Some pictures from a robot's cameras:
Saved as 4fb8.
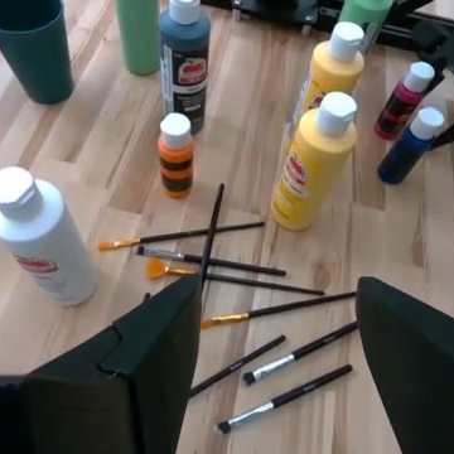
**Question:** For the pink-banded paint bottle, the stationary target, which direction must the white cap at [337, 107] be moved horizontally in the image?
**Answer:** Right

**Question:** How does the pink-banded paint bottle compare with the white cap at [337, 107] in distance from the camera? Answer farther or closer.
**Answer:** Farther

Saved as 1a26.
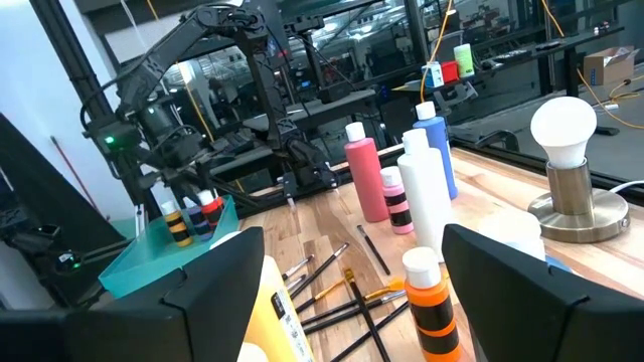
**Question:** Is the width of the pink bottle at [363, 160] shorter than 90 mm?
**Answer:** Yes

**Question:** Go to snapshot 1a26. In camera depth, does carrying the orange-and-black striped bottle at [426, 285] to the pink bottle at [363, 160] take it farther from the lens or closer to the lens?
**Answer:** Farther

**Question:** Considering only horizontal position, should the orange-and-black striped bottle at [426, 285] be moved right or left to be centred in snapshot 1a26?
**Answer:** Left

